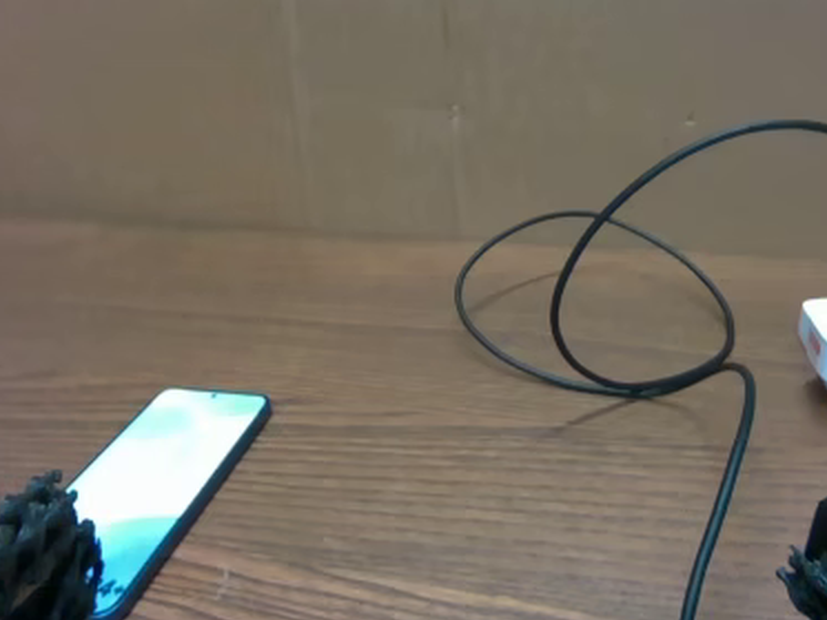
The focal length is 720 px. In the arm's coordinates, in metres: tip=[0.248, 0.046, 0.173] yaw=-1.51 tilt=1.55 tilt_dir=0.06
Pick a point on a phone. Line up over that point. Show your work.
Phone: pixel (147, 483)
Going straight down, the gripper lands: below the picture
Gap right in the picture ~ -0.169 m
Gap up in the picture ~ 0.212 m
Picture right, in the arm's axes = (cos(yaw), sin(yaw)) = (cos(-1.51), sin(-1.51)) = (0.061, -0.998)
Picture up, in the arm's axes = (-sin(yaw), cos(yaw)) = (0.998, 0.061)
Move = gap right * picture right + gap up * picture up = -0.169 * (0.061, -0.998) + 0.212 * (0.998, 0.061) = (0.201, 0.182) m
Target = tip + move = (0.248, 0.046) + (0.201, 0.182) = (0.449, 0.228) m
Length of the move = sqrt(0.201**2 + 0.182**2) = 0.271 m
Lined up before moving (within 0.02 m)? 0.271 >= 0.02, so no
